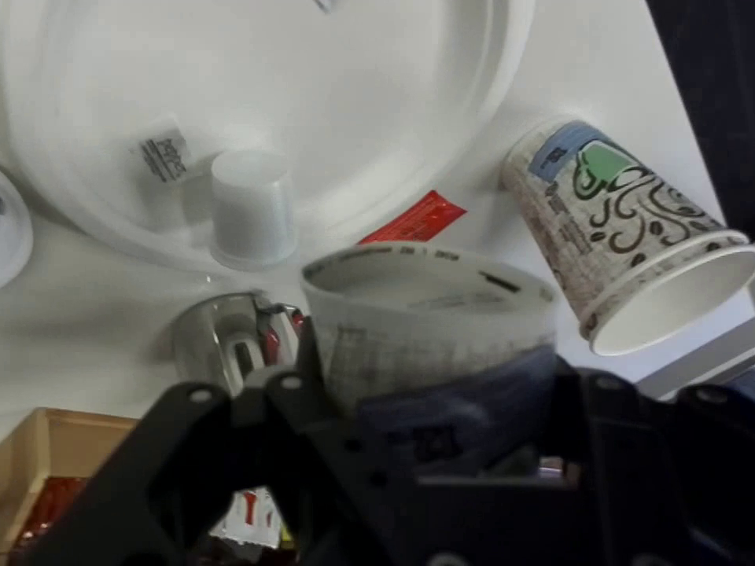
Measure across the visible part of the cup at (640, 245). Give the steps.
Physical size ≈ 13.5 cm
Opposite edges: (559, 118), (690, 323)
Size in the image = √((690 - 559)² + (323 - 118)²) = 243 px
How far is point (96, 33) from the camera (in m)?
0.215
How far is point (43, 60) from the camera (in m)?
0.206
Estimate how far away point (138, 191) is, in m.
0.277
